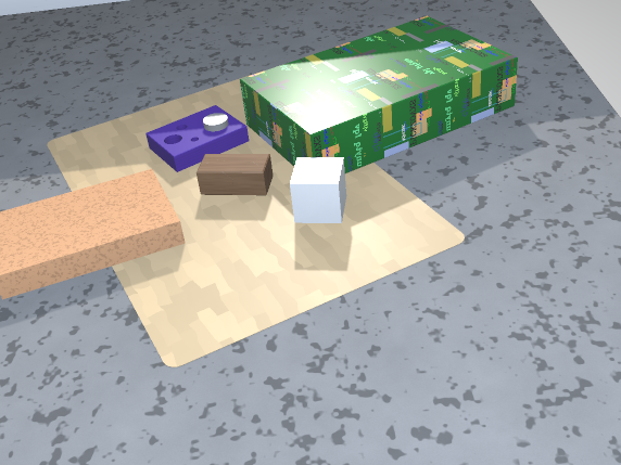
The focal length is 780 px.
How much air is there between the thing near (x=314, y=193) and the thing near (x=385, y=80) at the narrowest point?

approx. 1.4 centimeters

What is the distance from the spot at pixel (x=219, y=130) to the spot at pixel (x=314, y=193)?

approx. 15.7 centimeters

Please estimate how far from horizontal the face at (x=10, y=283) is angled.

approx. 90°

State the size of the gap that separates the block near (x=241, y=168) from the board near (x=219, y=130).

approx. 2.7 centimeters

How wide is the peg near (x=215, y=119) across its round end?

approx. 2.3 centimeters

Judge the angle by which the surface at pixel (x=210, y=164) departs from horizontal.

approx. 0°

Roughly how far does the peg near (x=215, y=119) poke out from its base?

approx. 0.7 centimeters

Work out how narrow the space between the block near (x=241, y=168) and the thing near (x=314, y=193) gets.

approx. 2.9 centimeters

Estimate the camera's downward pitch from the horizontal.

approx. 37°

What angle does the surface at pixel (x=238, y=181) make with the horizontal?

approx. 90°

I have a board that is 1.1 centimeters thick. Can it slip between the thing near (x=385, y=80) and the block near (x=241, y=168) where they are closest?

yes

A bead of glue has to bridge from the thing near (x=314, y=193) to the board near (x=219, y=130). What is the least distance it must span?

approx. 10.7 centimeters

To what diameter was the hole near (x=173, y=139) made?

approx. 1.7 centimeters

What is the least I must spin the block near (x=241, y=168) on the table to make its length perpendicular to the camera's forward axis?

approx. 9°

